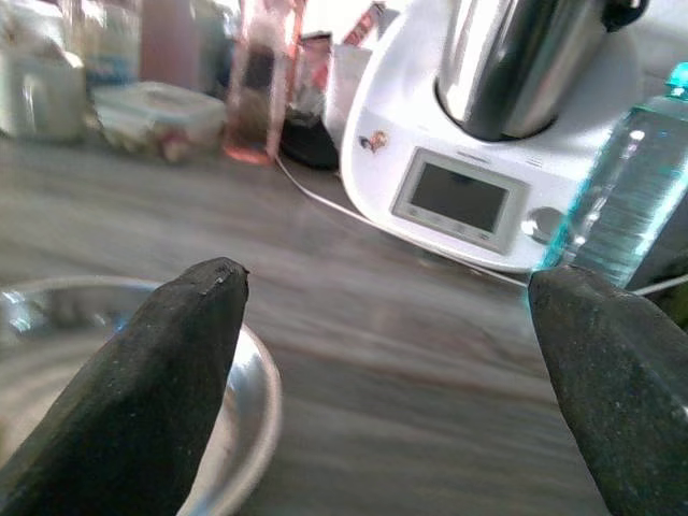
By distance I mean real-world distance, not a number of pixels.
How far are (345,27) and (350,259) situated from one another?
41.4cm

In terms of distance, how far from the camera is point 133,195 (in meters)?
0.41

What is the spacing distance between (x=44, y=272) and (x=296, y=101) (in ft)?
1.40

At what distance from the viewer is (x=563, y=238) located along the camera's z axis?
1.250ft

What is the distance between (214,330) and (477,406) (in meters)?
0.24

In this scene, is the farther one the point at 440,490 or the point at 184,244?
the point at 184,244

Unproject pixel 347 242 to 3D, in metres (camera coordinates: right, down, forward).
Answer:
(0.004, -0.007, 0.448)

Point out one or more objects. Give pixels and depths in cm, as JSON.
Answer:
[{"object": "steel bowl", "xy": [65, 360], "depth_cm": 21.2}]

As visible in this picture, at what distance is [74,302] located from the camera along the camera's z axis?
0.744 ft

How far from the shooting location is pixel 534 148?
1.544ft

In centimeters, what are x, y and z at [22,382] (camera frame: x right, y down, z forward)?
(-14.8, 6.2, 19.8)

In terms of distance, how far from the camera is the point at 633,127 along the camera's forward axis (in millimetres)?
333

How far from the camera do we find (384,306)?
13.98 inches

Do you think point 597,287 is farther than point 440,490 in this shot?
No

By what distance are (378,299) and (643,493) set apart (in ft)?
0.98

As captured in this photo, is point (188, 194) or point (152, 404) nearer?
point (152, 404)

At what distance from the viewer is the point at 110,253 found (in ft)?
1.04

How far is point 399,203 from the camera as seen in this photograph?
1.500 ft
